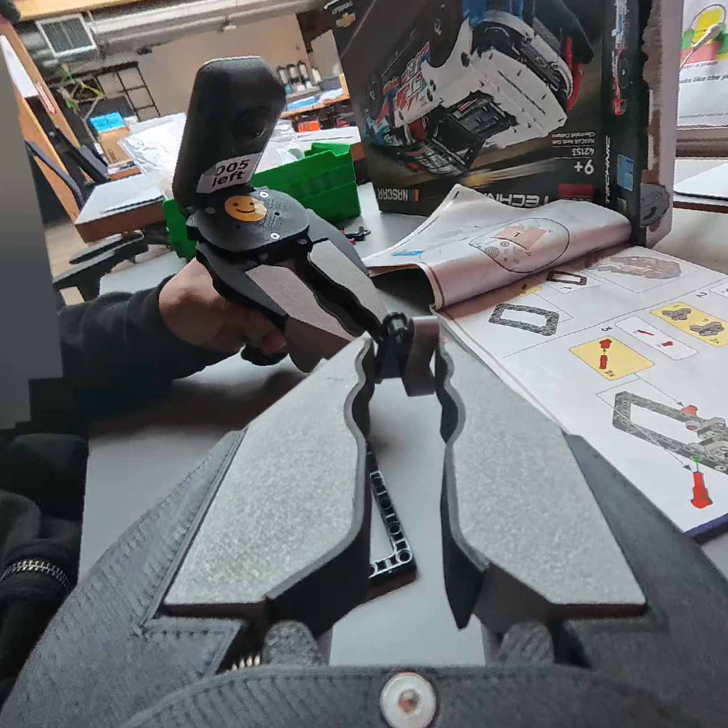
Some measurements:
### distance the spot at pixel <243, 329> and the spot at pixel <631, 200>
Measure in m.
0.336 m

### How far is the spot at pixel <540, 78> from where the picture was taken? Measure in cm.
43.0 cm

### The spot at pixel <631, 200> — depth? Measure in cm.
37.9 cm

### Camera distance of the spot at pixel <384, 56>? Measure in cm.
58.3 cm

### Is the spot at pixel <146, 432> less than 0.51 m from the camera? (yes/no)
Yes

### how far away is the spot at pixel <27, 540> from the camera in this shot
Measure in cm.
27.2 cm

